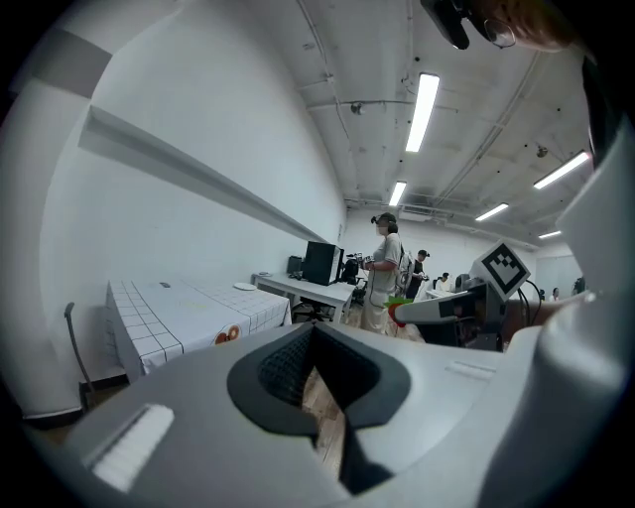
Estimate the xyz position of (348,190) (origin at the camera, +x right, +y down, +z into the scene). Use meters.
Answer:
(0.933, -1.743, 3.978)

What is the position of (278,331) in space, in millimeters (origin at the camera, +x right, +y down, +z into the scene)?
(-25, 55, 94)

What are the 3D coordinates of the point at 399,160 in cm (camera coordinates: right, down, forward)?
(173.1, -189.7, 257.4)

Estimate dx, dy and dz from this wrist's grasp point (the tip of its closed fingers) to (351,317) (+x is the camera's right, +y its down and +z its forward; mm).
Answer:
(691, 1229, 2603)

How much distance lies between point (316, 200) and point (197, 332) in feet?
7.64

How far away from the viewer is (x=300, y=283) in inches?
63.42

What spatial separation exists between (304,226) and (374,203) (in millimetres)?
3261

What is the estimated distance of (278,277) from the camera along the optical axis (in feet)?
5.51

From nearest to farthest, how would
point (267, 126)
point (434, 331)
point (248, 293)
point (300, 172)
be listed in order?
point (434, 331) < point (248, 293) < point (267, 126) < point (300, 172)

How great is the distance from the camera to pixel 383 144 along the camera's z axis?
7.490 ft

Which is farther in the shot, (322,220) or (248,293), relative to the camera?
(322,220)

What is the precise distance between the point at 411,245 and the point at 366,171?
2839 mm

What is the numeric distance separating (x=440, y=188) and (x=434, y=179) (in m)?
0.46

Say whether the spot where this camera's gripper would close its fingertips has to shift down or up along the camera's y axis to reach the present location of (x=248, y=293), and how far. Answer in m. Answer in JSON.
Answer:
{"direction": "down", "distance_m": 0.206}

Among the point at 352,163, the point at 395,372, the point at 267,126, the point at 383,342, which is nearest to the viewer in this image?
the point at 395,372

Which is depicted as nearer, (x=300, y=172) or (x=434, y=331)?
(x=434, y=331)

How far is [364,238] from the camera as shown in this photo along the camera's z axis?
15.975ft

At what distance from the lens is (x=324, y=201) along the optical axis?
2.81 metres

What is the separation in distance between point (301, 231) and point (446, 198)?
13.224 ft

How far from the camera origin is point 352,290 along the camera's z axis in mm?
1745

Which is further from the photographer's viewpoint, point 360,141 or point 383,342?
point 360,141

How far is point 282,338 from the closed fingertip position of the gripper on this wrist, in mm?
39

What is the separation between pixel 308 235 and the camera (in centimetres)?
269.4

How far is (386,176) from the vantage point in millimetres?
3203

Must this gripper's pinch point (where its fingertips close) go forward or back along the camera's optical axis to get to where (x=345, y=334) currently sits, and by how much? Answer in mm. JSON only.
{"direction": "back", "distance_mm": 21}

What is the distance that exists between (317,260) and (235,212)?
1008 millimetres

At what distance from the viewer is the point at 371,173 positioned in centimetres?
322.1
